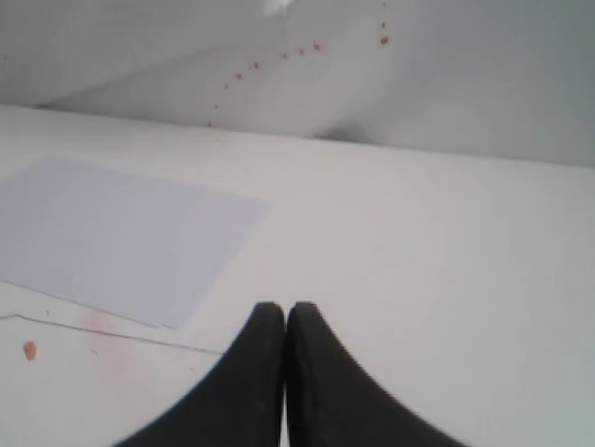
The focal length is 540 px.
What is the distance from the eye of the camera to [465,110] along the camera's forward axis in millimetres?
674

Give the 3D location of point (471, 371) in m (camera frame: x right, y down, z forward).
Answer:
(0.126, 0.107, 0.407)

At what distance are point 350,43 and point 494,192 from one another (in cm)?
24.0

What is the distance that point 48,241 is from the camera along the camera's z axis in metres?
0.520

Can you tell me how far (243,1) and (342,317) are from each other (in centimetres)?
37.2

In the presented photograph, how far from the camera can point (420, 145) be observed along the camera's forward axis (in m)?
0.714

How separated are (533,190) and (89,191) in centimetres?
50.1

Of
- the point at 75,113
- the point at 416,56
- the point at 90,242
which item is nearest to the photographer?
the point at 90,242

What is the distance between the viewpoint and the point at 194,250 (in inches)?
20.34

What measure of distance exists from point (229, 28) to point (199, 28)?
39 millimetres

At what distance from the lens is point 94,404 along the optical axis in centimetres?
36.8

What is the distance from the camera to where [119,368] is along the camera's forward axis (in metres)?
0.393

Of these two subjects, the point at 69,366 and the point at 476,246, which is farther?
the point at 476,246

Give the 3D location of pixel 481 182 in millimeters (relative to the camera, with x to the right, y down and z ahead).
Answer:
(214, -48, 648)

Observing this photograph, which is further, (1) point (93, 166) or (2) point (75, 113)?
(2) point (75, 113)

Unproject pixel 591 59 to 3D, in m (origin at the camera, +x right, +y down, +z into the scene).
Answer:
(0.319, -0.179, 0.612)

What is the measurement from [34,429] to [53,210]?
10.90 inches

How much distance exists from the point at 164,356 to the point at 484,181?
0.429 meters

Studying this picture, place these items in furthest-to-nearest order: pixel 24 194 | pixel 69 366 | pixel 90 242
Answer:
pixel 24 194, pixel 90 242, pixel 69 366

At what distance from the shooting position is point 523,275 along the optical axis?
503 mm

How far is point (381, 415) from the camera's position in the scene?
73mm

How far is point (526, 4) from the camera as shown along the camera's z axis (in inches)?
23.24

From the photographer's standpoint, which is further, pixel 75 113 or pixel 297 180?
pixel 75 113
